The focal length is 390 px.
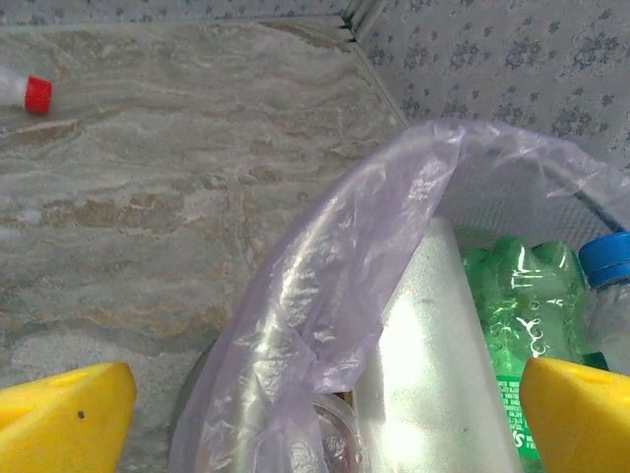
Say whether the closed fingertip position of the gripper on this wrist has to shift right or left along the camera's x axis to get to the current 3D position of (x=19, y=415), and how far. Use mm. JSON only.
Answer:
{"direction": "left", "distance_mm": 56}

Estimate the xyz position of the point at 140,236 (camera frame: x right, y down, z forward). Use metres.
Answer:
(-0.168, -0.001, 0.360)

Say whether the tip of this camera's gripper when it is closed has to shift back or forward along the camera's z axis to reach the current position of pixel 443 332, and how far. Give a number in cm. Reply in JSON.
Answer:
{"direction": "forward", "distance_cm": 5.6}

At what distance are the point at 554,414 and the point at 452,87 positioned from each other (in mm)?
627

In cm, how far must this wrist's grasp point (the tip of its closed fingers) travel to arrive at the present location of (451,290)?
8.5

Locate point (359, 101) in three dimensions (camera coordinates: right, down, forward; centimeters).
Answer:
(6.0, -20.4, 58.3)

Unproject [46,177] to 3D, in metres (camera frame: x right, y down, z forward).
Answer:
(-0.244, -0.053, 0.342)

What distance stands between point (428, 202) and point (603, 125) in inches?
19.50

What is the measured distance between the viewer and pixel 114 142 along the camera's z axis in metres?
0.383

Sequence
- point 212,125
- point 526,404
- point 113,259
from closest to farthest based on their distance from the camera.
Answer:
1. point 526,404
2. point 113,259
3. point 212,125

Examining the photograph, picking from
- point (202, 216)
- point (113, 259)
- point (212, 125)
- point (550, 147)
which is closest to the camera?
point (550, 147)

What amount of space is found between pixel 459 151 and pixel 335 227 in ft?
0.233

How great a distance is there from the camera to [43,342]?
0.297m

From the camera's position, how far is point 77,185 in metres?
0.351

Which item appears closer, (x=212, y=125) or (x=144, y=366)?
(x=144, y=366)

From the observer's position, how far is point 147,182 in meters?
0.383

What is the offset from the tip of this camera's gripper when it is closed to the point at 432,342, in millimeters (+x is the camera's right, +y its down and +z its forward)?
(41, 5, 52)

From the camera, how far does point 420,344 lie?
0.143 m

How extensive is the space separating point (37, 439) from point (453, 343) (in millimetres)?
129

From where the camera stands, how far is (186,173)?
40.7 centimetres

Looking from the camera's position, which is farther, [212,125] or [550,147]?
[212,125]

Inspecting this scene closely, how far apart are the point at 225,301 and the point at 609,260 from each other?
30.4cm

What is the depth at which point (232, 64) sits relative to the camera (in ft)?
1.624

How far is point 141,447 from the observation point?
0.300 metres

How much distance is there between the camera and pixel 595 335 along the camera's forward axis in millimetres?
183

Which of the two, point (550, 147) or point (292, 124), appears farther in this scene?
point (292, 124)

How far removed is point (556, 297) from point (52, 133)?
0.423 metres
